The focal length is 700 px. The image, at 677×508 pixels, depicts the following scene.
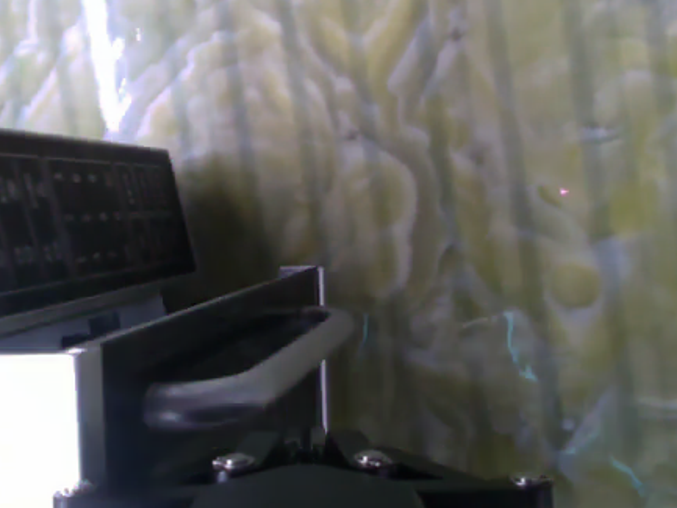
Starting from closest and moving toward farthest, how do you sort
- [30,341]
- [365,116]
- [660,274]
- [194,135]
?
[30,341]
[660,274]
[365,116]
[194,135]

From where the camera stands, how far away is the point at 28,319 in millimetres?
276

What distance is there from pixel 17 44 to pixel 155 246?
0.205 m

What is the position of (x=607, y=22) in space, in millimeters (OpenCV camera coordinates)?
(144, -124, 385)

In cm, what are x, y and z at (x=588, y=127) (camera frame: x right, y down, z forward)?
(13.7, -6.9, 39.2)

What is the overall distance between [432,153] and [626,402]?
0.176 meters

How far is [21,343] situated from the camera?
301 millimetres

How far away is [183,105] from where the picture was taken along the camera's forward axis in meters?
0.450

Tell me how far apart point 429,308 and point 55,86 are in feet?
0.949

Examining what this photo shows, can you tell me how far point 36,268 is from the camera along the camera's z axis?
0.287 metres

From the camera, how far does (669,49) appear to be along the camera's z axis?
0.379 meters

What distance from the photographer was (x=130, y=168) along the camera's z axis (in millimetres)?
377

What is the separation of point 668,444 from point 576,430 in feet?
0.156

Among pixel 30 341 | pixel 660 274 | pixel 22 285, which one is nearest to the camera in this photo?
pixel 22 285

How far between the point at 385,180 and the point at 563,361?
0.476ft

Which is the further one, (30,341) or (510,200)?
(510,200)

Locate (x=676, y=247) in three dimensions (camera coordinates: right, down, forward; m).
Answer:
(0.181, -0.003, 0.386)

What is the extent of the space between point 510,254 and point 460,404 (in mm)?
93

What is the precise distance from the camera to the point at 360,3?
417 mm

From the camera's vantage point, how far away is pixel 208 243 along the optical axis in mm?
453

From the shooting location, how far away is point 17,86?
479mm

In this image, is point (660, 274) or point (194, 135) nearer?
point (660, 274)

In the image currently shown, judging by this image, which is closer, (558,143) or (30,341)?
(30,341)
